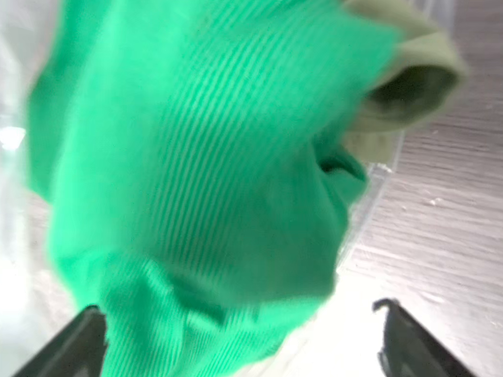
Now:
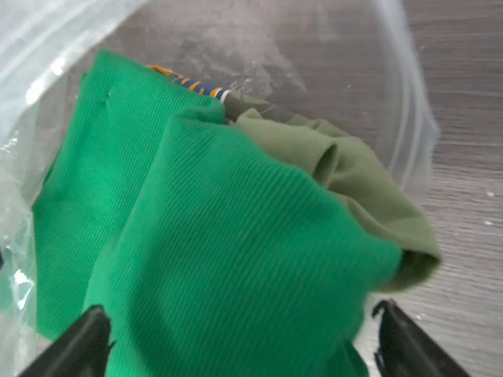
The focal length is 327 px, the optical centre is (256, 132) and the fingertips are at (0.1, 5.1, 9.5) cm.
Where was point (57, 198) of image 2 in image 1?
[58, 70]
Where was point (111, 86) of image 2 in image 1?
out of view
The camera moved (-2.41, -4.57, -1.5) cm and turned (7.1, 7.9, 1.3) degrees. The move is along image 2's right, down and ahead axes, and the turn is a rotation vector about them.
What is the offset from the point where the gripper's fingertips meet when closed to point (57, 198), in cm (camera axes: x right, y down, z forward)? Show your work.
In image 1: (58, 70)
Lens distortion: small, but non-square pixels can throw off triangulation
Depth ≈ 19.5 cm
Right of the camera ≈ -11.9 cm
Down from the camera ≈ 3.7 cm
From the fingertips = (right, down, depth) - fingertips = (-11.9, 3.7, 19.5) - (0.1, 5.1, 9.5) = (-12.0, -1.4, 10.0) cm
Between the fingers? no
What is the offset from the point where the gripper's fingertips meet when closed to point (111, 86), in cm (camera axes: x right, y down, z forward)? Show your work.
In image 1: out of view, so can't triangulate
Depth ≈ 18.3 cm
Right of the camera ≈ -8.1 cm
Down from the camera ≈ -2.4 cm
From the fingertips = (right, down, depth) - fingertips = (-8.1, -2.4, 18.3) - (0.1, 5.1, 9.5) = (-8.2, -7.5, 8.8) cm
Between the fingers? no
